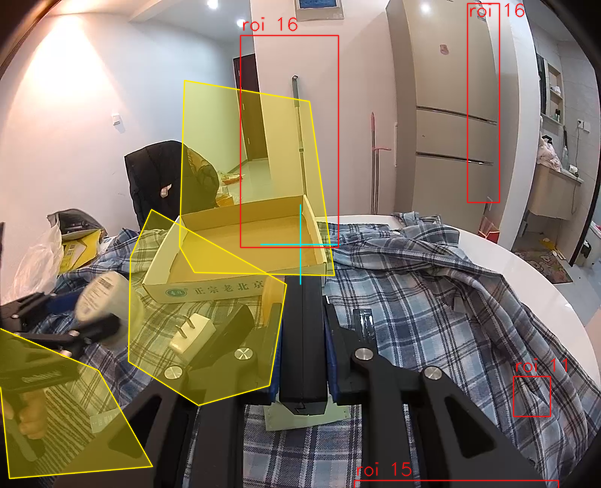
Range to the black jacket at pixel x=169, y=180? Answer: Approximately 127.2cm
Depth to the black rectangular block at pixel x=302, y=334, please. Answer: Approximately 9.7cm
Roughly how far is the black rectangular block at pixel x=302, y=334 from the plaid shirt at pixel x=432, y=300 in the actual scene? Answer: Approximately 21.4cm
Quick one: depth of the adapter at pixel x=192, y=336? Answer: Approximately 18.0cm
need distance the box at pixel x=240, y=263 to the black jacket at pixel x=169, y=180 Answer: Approximately 129.2cm
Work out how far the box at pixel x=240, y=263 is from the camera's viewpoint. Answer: Approximately 33.2cm
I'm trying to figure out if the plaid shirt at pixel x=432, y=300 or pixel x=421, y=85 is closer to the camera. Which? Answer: The plaid shirt at pixel x=432, y=300
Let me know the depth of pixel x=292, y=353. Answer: Approximately 9.0cm
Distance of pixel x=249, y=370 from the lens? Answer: Approximately 7.2cm
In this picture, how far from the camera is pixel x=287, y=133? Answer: Approximately 149.9cm
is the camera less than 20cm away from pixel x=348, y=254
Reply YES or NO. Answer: NO
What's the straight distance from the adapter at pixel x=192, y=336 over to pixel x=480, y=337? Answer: Approximately 29.5cm
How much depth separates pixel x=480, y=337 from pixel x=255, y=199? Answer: Approximately 235.1cm
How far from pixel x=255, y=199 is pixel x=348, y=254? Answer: Approximately 235.1cm
